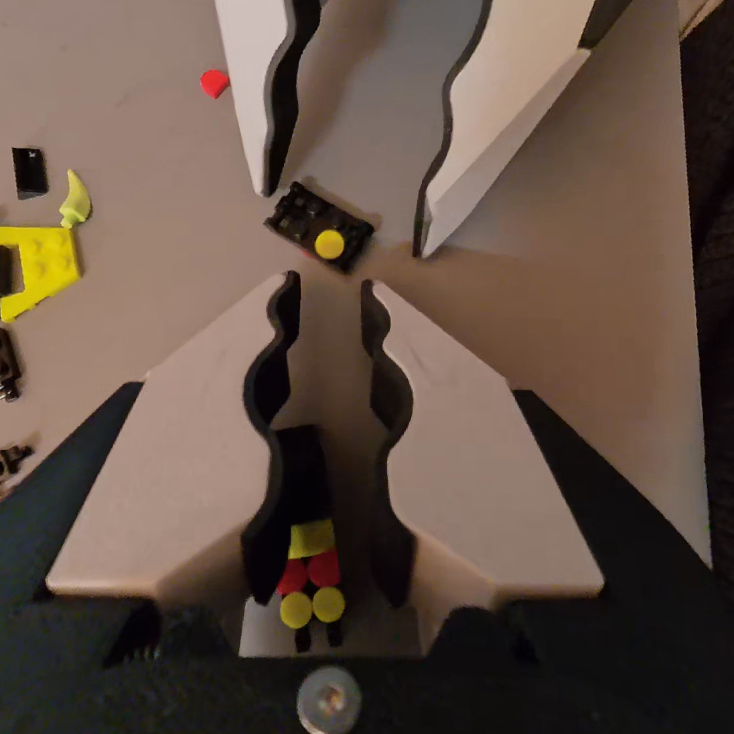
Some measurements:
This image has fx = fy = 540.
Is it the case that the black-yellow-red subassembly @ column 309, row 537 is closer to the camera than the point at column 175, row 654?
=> no
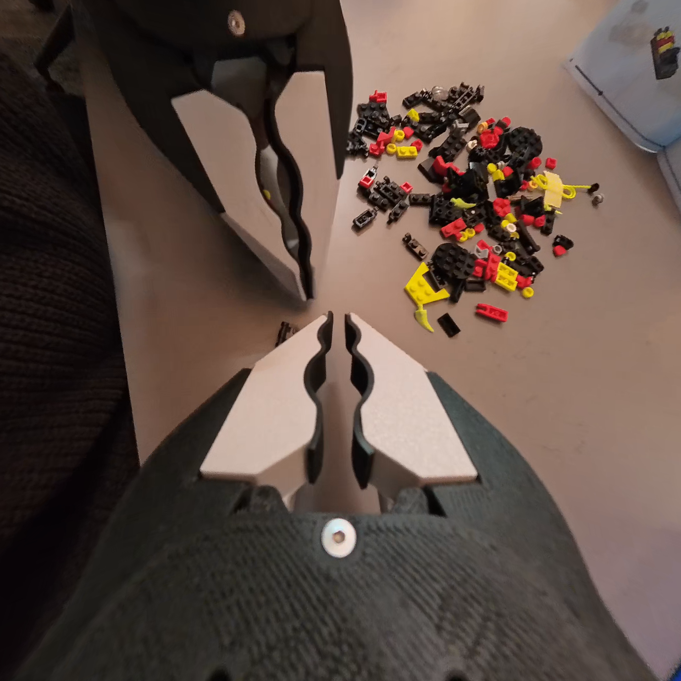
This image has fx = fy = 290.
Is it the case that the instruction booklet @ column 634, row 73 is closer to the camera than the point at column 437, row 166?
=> no
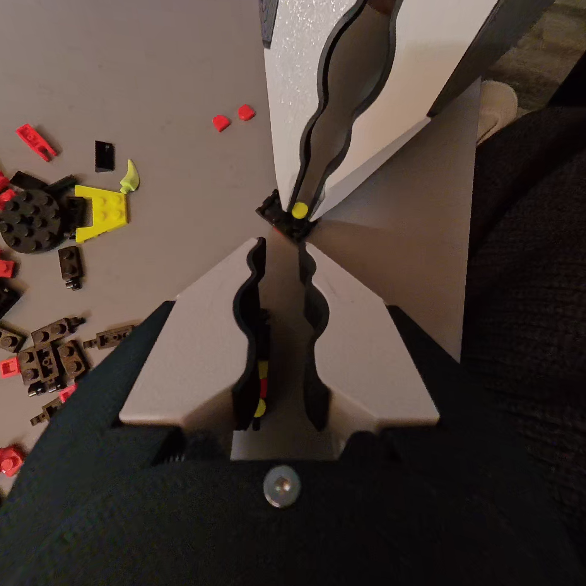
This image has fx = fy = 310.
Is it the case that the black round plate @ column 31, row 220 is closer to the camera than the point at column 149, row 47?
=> yes
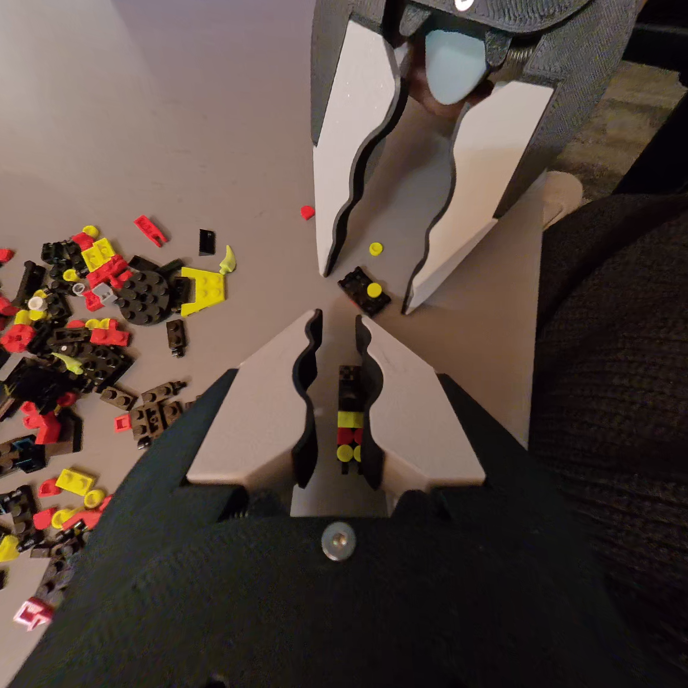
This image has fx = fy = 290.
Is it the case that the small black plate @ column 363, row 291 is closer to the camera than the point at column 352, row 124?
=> no
